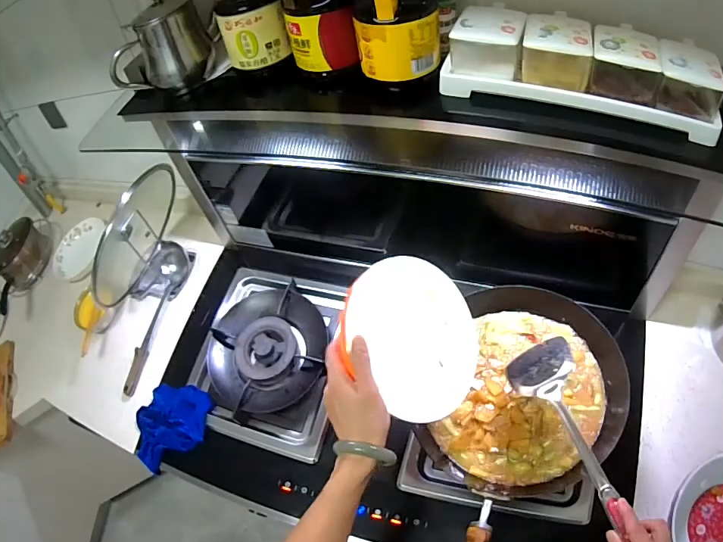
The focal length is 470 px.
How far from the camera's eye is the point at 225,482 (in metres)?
0.746

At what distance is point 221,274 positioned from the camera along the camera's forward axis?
1016 mm

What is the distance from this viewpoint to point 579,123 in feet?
1.436

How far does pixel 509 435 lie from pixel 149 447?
2.139 ft

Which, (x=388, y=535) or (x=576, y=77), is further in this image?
(x=388, y=535)

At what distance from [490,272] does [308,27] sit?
59.8 centimetres

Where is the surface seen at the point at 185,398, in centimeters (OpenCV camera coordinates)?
(-34.0, 22.7, 80.9)

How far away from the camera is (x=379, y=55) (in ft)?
1.479

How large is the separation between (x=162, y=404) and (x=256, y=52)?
0.637 m

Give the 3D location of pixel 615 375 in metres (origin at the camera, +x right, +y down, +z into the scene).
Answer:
(0.366, 0.154, 0.594)

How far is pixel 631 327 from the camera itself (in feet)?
2.418

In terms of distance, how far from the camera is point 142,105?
0.665 m

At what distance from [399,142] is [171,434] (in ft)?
2.099

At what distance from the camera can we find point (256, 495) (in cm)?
72.4

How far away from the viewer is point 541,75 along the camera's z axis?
0.420 m

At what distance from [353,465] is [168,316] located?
0.659 m

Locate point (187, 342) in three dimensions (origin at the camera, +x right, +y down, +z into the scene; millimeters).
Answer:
(-364, 138, 911)

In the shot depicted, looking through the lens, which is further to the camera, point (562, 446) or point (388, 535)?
point (388, 535)

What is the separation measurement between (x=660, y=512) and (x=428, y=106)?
0.697m

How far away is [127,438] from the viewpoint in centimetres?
80.0

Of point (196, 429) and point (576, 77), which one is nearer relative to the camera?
point (576, 77)

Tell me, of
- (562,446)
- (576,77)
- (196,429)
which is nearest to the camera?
(576,77)

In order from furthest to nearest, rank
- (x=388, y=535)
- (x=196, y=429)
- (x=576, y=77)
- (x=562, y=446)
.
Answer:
(x=196, y=429)
(x=388, y=535)
(x=562, y=446)
(x=576, y=77)
